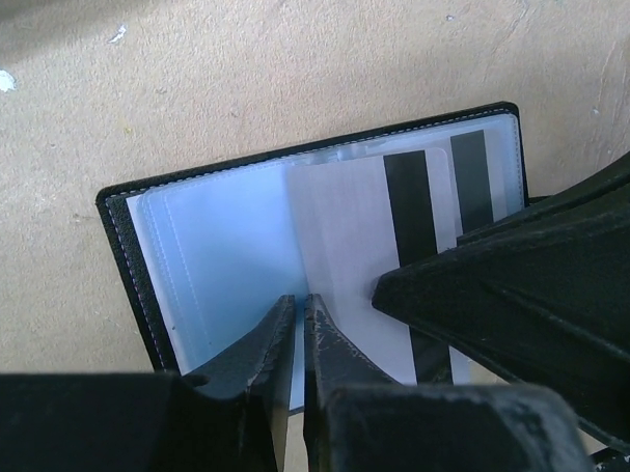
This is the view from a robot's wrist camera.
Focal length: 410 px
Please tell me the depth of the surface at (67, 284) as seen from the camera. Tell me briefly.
Estimated at 13.9cm.
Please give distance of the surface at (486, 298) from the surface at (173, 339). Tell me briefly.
Somewhere around 10.5cm.
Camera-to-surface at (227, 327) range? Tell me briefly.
14.6cm from the camera.
